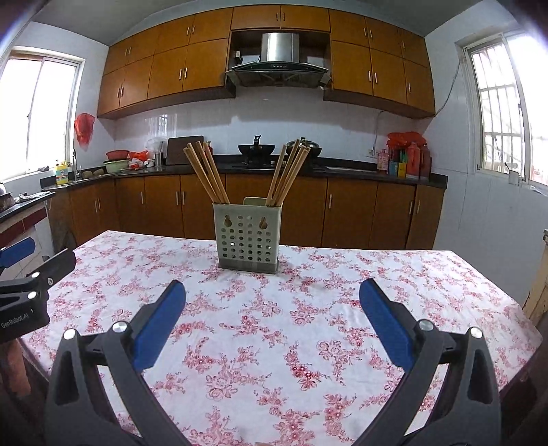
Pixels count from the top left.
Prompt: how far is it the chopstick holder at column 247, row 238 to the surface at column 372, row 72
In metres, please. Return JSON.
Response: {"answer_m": 1.91}

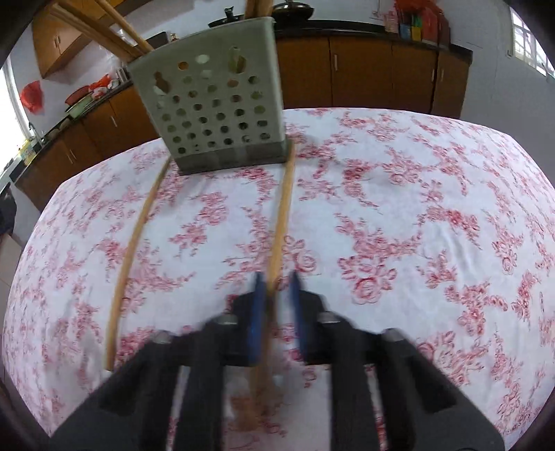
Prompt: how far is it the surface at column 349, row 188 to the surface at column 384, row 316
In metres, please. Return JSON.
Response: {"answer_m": 0.11}

